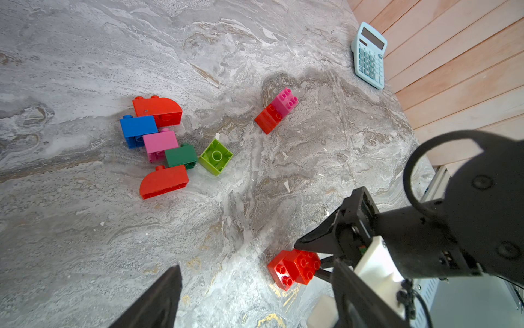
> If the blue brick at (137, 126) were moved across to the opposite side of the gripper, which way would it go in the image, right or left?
right
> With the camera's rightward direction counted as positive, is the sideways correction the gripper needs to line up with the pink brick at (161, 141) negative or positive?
negative
